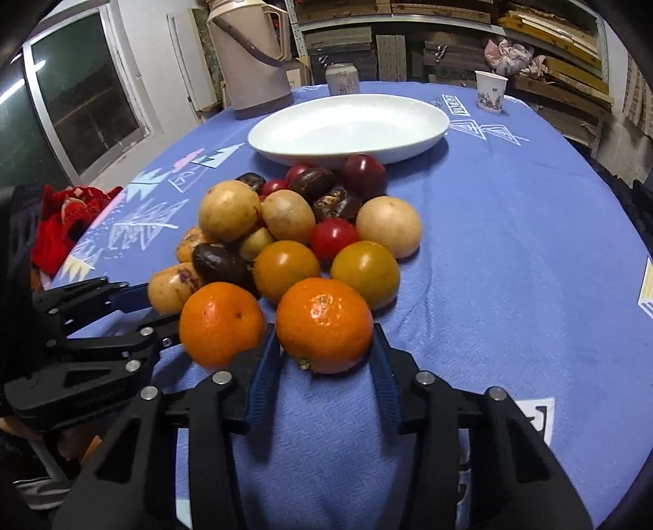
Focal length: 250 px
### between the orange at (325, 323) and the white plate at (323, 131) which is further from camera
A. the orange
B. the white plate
B

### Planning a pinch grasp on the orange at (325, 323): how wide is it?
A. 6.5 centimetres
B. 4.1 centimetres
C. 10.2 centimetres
B

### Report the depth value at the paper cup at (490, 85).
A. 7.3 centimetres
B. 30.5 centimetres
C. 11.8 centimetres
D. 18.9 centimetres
B

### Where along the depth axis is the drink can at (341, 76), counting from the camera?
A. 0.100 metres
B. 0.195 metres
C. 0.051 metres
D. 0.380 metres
D

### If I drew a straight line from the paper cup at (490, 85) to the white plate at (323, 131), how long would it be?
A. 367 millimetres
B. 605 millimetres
A

